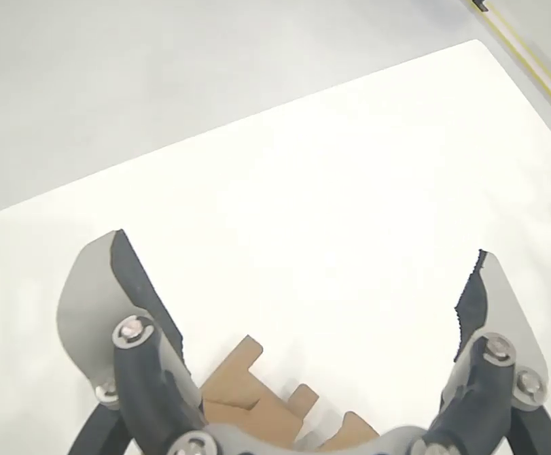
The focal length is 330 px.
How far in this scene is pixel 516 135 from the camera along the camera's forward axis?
1.946 ft

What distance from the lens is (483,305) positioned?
0.090 m

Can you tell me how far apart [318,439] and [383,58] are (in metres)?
1.852

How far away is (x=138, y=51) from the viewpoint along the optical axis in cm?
114.7

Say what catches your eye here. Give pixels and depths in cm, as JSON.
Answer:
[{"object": "carton", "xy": [253, 400], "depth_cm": 23.8}]

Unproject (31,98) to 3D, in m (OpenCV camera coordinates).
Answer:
(-0.673, -0.357, 0.957)

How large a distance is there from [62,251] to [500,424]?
10.68 inches

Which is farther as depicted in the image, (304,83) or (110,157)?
(304,83)

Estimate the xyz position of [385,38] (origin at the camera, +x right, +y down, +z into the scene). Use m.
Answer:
(0.609, -1.055, 1.761)

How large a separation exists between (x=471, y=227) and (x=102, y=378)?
0.469m

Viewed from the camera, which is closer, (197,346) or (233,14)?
(197,346)

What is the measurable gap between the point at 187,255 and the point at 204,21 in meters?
1.348

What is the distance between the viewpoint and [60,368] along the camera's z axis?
21.5 cm

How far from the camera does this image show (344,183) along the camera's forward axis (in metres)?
0.368

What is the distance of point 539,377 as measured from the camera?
7.3 centimetres

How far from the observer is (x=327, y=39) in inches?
61.52

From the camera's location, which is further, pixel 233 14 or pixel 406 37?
pixel 406 37

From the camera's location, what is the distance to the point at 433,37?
1.987 metres
